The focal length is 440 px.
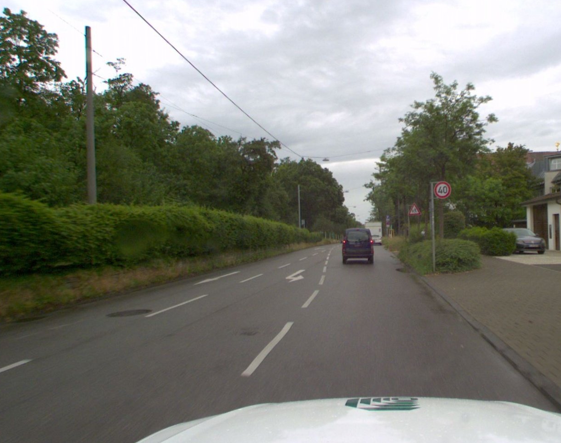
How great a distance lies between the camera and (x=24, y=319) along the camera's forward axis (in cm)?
1053

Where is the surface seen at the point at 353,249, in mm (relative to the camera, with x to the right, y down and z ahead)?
(3747, 1394, 21627)

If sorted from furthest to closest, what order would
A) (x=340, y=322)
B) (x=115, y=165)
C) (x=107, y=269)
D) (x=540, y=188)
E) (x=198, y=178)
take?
(x=198, y=178) → (x=540, y=188) → (x=115, y=165) → (x=107, y=269) → (x=340, y=322)

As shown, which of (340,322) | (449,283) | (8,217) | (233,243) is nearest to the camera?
(340,322)

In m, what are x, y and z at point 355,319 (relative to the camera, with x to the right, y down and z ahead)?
(1.36, 1.71, 7.73)

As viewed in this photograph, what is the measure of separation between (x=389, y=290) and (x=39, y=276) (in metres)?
8.60

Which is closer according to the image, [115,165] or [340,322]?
[340,322]

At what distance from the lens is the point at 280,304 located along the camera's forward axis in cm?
986

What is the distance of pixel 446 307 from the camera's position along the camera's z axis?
8.31 m

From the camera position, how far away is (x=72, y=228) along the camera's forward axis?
12.7m

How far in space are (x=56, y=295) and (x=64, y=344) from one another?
5.41 meters

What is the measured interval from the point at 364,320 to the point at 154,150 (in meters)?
38.1

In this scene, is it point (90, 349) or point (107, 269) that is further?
point (107, 269)

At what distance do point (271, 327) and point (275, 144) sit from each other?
5596 centimetres

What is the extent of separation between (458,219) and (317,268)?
56.2 feet

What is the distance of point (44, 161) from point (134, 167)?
45.7 ft

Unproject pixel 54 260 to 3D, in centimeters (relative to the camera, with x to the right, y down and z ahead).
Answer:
(-543, 99, 1257)

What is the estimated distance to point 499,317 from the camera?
6.71m

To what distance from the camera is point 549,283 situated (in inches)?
374

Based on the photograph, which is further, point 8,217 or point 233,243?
point 233,243

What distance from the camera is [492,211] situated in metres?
35.5

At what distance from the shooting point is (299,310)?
348 inches

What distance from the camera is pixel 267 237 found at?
3396 cm
